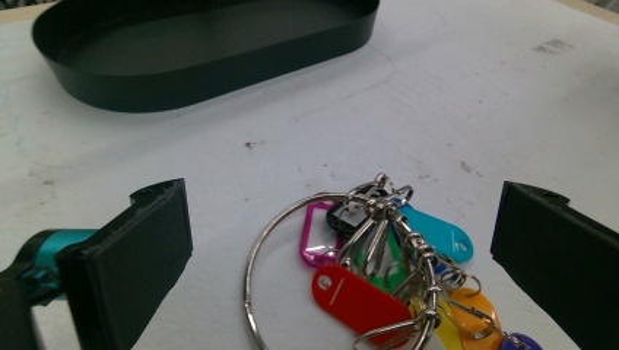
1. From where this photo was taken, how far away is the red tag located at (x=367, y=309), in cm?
Approximately 13.7 cm.
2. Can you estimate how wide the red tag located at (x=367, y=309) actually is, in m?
Approximately 0.021 m.
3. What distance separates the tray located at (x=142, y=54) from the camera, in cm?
Approximately 26.4 cm.
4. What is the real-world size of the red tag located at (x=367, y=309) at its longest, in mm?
Approximately 39 mm.
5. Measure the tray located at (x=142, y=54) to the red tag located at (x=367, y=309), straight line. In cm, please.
Approximately 26.2 cm.
